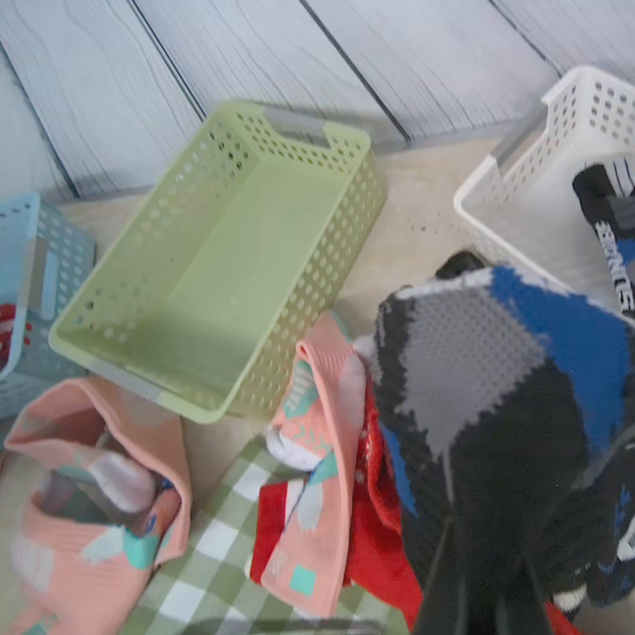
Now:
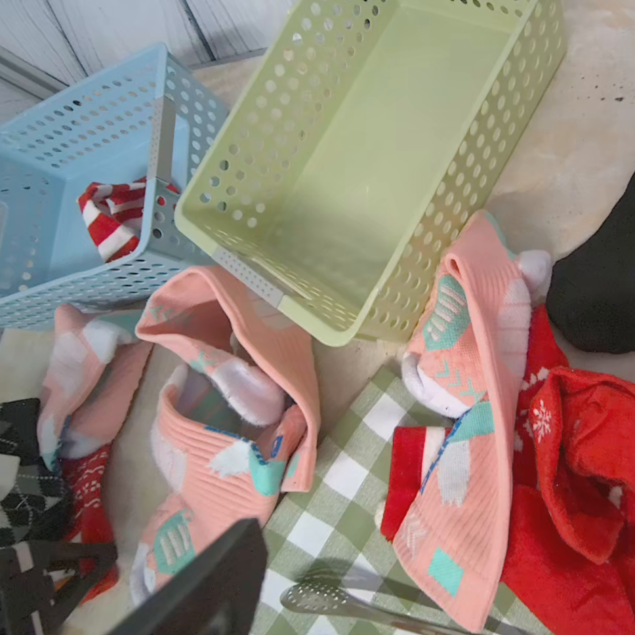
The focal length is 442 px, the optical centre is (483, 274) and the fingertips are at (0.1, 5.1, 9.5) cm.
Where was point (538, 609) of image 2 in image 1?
[372, 586]
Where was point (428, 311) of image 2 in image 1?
[287, 391]
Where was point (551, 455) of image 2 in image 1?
[372, 466]
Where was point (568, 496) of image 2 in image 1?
[388, 494]
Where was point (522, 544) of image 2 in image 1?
[360, 541]
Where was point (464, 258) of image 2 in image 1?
[309, 343]
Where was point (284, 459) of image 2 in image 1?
[158, 534]
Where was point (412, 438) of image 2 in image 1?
[276, 493]
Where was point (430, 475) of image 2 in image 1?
[291, 516]
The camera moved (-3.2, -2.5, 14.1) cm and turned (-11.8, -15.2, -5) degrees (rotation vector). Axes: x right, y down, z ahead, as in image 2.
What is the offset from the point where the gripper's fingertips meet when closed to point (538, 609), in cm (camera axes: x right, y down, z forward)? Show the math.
Match in image 1: (372, 586)
Lens distortion: small
Corrected for the turn = (372, 586) rotated by (11.8, 15.2, 5) degrees = (478, 453)
Disparity in y = 453 - 609 = -156 px
Pixels from centre = 453 - 274 = 179 px
Depth = (focal length · move down - pixels from centre · move ahead) / disparity = (442 · (-2.5) - 179 · 14.1) / (-156) = (-1105 - 2523.9) / (-156) = -3628.9 / (-156) = 23.3 cm
Right of the camera ≈ 2.9 cm
Down from the camera ≈ 16.5 cm
Offset = (right, down, depth) - fingertips = (2.9, 16.5, 23.3) - (0.1, 5.1, 9.5) = (2.8, 11.4, 13.8) cm
If I closed now, would that point be between the fingertips? no
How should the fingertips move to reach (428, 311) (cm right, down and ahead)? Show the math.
Match in image 1: (287, 391)
Lens distortion: small, but non-square pixels can throw off triangulation
Estimated depth ≈ 33.1 cm
Right of the camera ≈ -4.1 cm
Down from the camera ≈ 2.6 cm
Offset = (right, down, depth) - fingertips = (-4.1, 2.6, 33.1) - (0.1, 5.1, 9.5) = (-4.2, -2.5, 23.6) cm
If I closed now, would that point be between the fingertips? no
